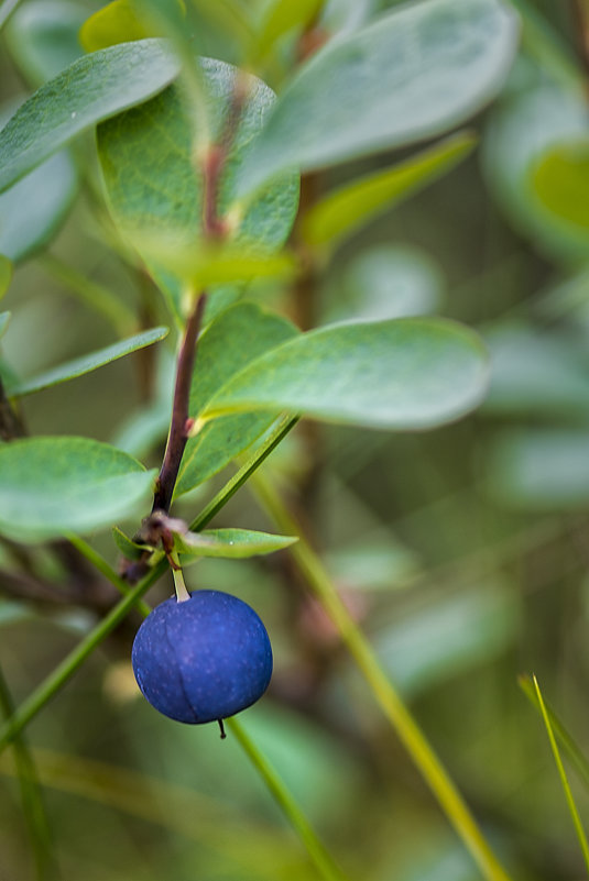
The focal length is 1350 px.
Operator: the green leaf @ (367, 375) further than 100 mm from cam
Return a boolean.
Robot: false
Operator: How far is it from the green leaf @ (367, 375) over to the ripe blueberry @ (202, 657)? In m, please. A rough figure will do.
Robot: about 0.02 m
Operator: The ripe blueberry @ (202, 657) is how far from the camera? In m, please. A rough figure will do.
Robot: about 0.09 m
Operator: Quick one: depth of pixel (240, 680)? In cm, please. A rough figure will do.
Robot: about 9 cm
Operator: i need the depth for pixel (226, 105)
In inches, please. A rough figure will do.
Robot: about 4 in
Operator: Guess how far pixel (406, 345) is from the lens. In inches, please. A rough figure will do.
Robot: about 3 in
